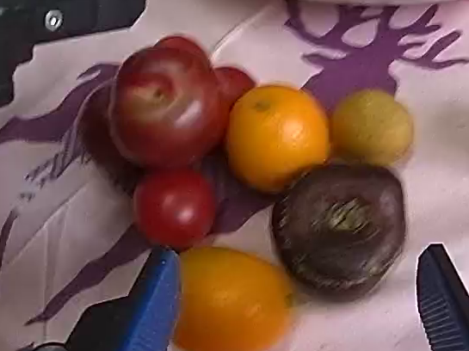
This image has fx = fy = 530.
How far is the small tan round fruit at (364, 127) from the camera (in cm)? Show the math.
Real size ≈ 2.7 cm
Endpoints: (331, 127), (413, 127)
Size in pixels = 413 - 331 = 82 px
Distance = focal length * real size / size in pixels = 530 * 2.7 / 82 = 17.5 cm
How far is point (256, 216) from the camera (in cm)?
18.5
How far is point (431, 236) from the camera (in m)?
0.167
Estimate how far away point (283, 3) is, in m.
0.256
